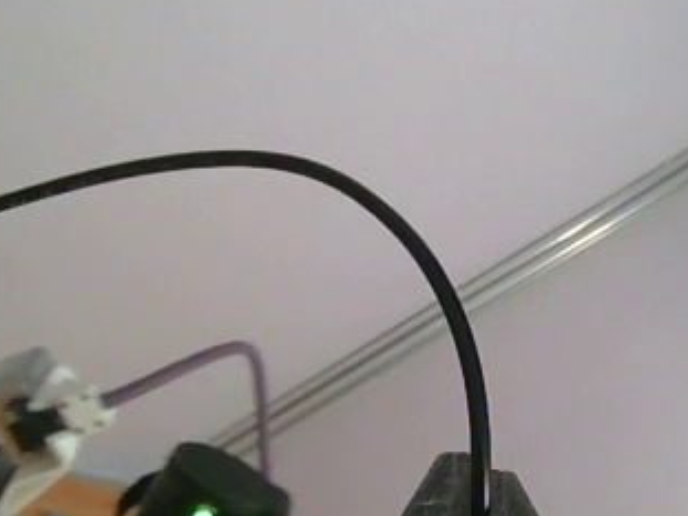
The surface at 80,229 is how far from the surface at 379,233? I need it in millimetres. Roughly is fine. 316 mm
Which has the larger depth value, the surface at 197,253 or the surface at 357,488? the surface at 357,488
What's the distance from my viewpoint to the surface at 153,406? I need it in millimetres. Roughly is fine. 979 mm
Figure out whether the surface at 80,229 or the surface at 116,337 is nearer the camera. the surface at 80,229
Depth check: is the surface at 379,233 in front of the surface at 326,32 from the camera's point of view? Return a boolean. false
